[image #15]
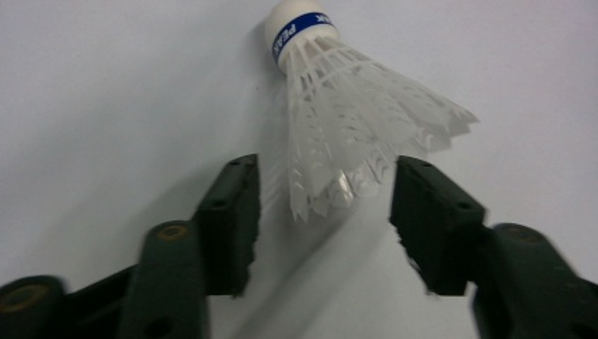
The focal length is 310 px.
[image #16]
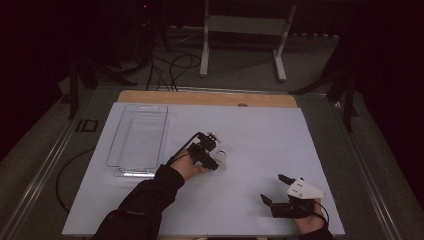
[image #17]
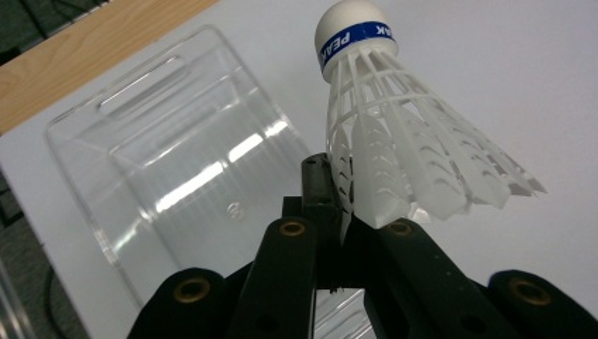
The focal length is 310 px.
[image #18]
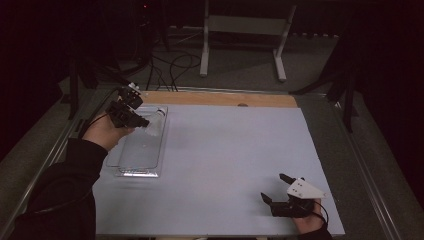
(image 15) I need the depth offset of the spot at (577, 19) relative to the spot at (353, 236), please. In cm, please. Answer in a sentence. Along the optical axis, the spot at (577, 19) lies beyond the spot at (353, 236) by 2.2 centimetres.
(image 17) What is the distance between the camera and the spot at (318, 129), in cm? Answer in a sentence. The camera sees the spot at (318, 129) at a depth of 30.5 centimetres.
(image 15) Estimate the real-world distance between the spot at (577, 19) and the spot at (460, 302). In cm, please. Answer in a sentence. In the real scene, the spot at (577, 19) and the spot at (460, 302) are separated by 14.8 centimetres, point to point.
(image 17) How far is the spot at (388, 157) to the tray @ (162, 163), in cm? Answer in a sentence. A string stretched from the spot at (388, 157) to the tray @ (162, 163) would measure 27.2 centimetres.
